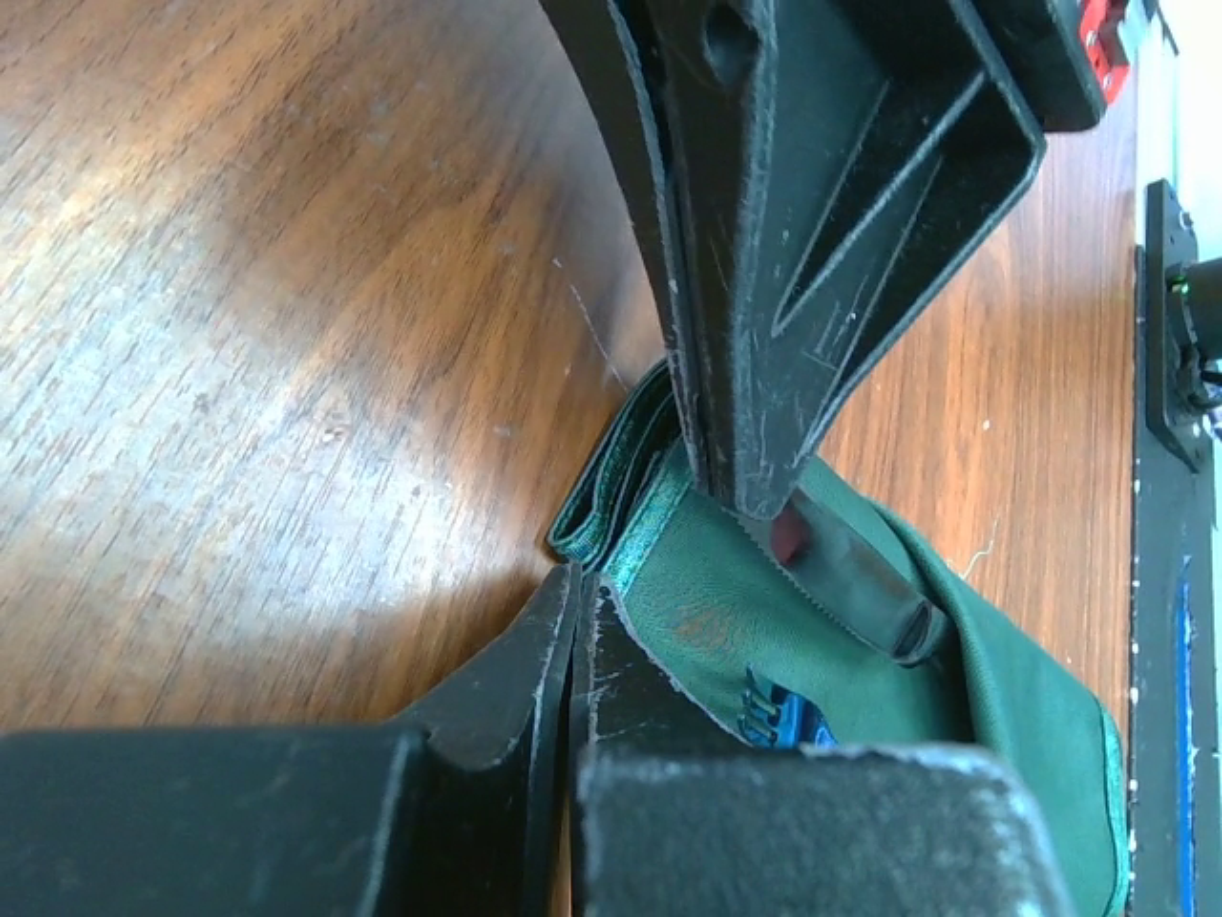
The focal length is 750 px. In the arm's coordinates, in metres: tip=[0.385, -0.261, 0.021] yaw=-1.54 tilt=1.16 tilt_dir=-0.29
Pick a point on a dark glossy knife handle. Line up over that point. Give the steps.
Dark glossy knife handle: pixel (860, 583)
Where the gripper would land: (557, 589)
Offset right in the image ≈ 0.075 m
Offset up in the image ≈ 0.003 m
Image right, in the arm's axes = (cos(yaw), sin(yaw)) = (cos(-1.54), sin(-1.54)) = (0.031, -1.000)
Image up, in the arm's axes = (-sin(yaw), cos(yaw)) = (1.000, 0.031)
Move = offset right × image right + offset up × image up = 0.075 × (0.031, -1.000) + 0.003 × (1.000, 0.031) = (0.005, -0.075) m
Goal = tip + move = (0.385, -0.261) + (0.005, -0.075) = (0.390, -0.336) m
Length of the move = √(0.005² + (-0.075)²) = 0.075 m
Lined up before moving (within 0.02 m)? 0.075 ≥ 0.02, so no
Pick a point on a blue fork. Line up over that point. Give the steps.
Blue fork: pixel (774, 711)
Where the gripper would land: (557, 589)
Offset right in the image ≈ 0.058 m
Offset up in the image ≈ -0.028 m
Image right, in the arm's axes = (cos(yaw), sin(yaw)) = (cos(-1.54), sin(-1.54)) = (0.031, -1.000)
Image up, in the arm's axes = (-sin(yaw), cos(yaw)) = (1.000, 0.031)
Move = offset right × image right + offset up × image up = 0.058 × (0.031, -1.000) + (-0.028) × (1.000, 0.031) = (-0.026, -0.059) m
Goal = tip + move = (0.385, -0.261) + (-0.026, -0.059) = (0.359, -0.320) m
Length of the move = √((-0.026)² + (-0.059)²) = 0.064 m
Lined up before moving (within 0.02 m)? 0.064 ≥ 0.02, so no
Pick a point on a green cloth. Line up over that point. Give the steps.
Green cloth: pixel (993, 707)
Where the gripper would land: (557, 589)
Offset right in the image ≈ 0.137 m
Offset up in the image ≈ -0.031 m
Image right, in the arm's axes = (cos(yaw), sin(yaw)) = (cos(-1.54), sin(-1.54)) = (0.031, -1.000)
Image up, in the arm's axes = (-sin(yaw), cos(yaw)) = (1.000, 0.031)
Move = offset right × image right + offset up × image up = 0.137 × (0.031, -1.000) + (-0.031) × (1.000, 0.031) = (-0.027, -0.138) m
Goal = tip + move = (0.385, -0.261) + (-0.027, -0.138) = (0.358, -0.399) m
Length of the move = √((-0.027)² + (-0.138)²) = 0.141 m
Lined up before moving (within 0.02 m)? 0.141 ≥ 0.02, so no
